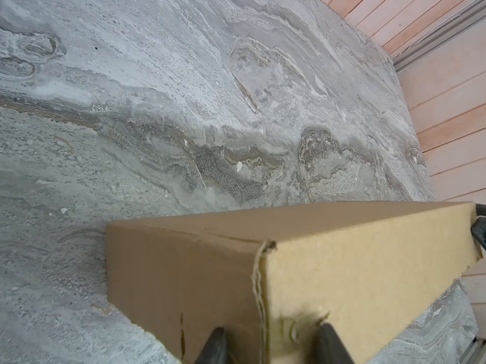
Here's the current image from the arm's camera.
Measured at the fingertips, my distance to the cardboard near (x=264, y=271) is 30 mm.
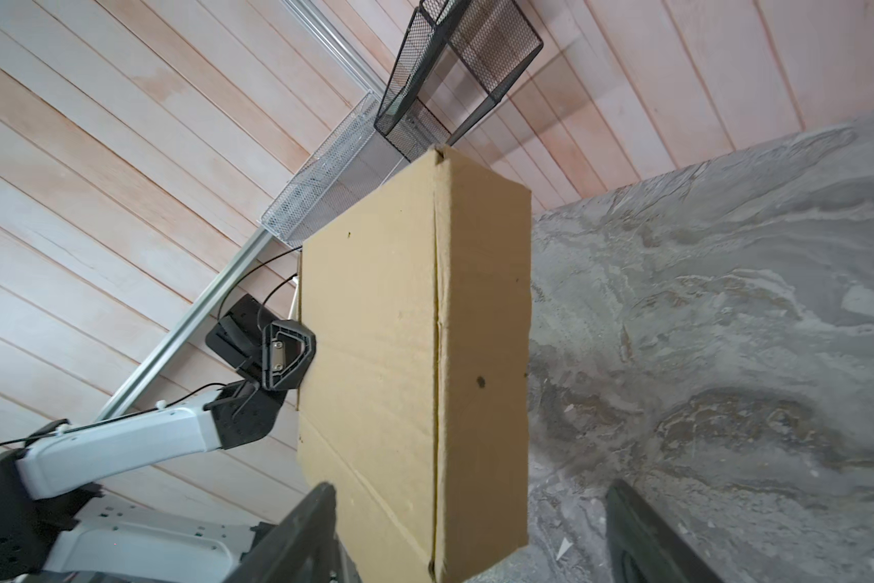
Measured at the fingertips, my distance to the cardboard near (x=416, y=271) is 89 mm.
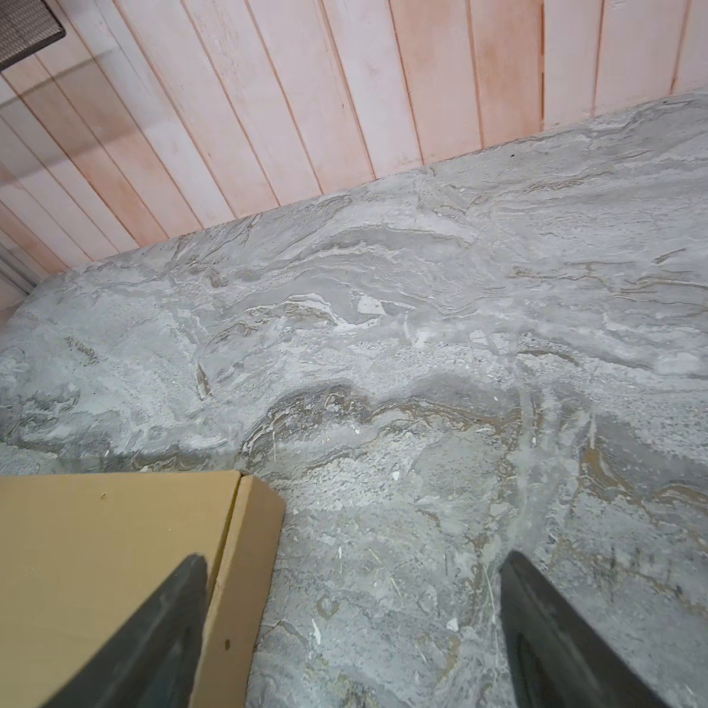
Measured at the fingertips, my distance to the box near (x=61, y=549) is 280 mm.
